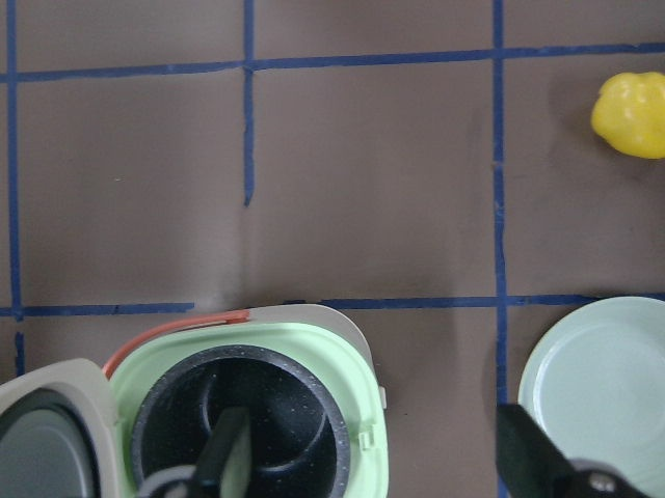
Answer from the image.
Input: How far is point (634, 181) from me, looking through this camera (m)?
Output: Looks like 0.459 meters.
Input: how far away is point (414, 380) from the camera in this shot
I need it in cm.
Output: Point (414, 380) sits about 47.2 centimeters away.
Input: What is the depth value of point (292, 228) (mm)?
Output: I'd say 478 millimeters.
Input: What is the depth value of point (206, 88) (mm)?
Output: Approximately 481 millimeters.
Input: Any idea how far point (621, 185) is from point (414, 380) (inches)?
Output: Straight line: 10.8 inches.
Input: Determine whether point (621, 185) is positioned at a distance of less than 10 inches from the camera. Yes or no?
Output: No
